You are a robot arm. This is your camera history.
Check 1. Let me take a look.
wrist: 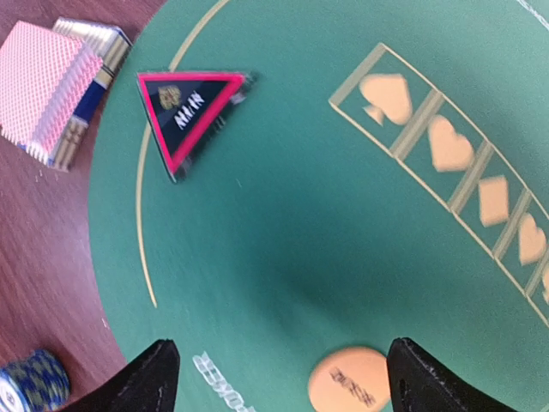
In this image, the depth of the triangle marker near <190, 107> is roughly 136 millimetres.
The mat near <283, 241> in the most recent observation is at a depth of 143 millimetres.
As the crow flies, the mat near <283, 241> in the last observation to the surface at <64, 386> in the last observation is 185 millimetres.
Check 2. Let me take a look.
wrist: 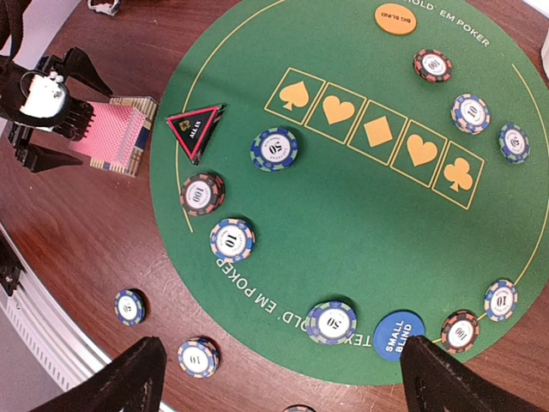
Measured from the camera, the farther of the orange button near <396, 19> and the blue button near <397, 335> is the orange button.
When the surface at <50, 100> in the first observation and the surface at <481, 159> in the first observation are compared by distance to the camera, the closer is the surface at <50, 100> in the first observation.
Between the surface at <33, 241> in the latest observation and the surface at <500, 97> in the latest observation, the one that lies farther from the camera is the surface at <33, 241> in the latest observation.
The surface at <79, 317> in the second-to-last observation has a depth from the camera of 144 millimetres.
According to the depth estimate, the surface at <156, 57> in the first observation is 149 millimetres from the camera.
